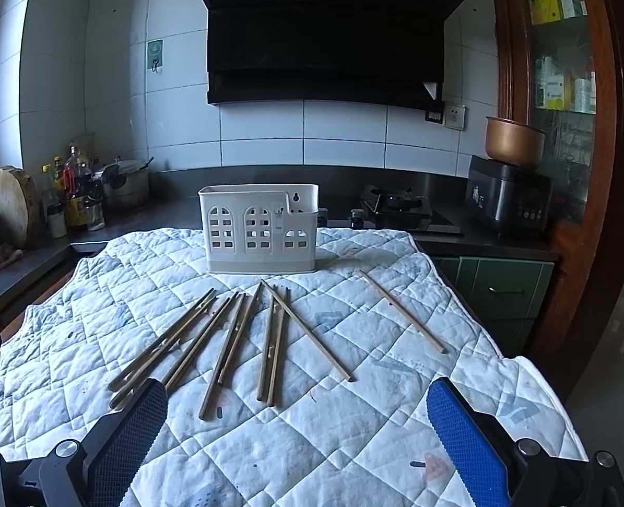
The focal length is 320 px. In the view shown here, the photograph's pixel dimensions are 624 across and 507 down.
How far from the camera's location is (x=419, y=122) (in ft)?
3.920

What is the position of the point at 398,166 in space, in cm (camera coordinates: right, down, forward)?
(35.7, -36.4, 126.5)

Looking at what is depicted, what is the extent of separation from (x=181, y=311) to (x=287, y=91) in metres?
0.960

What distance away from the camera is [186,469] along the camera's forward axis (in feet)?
0.659

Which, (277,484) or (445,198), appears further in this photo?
(445,198)

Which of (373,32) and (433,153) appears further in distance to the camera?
(433,153)

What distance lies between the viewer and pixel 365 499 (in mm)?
186

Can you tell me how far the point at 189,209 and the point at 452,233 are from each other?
0.861 metres

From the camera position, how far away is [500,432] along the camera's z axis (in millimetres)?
68

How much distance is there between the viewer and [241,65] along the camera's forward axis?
1.018 meters

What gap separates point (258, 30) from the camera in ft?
3.153

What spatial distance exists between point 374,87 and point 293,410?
3.775 feet

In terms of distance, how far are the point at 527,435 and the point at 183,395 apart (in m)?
0.336

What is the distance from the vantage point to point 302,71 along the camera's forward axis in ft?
3.481

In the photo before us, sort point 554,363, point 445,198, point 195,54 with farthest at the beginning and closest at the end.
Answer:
point 445,198 → point 195,54 → point 554,363

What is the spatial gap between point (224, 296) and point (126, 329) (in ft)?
0.512

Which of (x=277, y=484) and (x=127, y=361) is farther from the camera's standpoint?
(x=127, y=361)

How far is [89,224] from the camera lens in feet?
2.895

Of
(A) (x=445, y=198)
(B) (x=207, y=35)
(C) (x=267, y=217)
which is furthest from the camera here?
(A) (x=445, y=198)

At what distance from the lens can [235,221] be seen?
0.509 m

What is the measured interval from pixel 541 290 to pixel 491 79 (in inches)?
36.07

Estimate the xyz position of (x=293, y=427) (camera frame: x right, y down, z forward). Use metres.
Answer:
(-0.015, 0.154, 0.256)

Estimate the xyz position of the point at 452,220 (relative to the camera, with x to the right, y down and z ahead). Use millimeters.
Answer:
(480, -123, 1027)
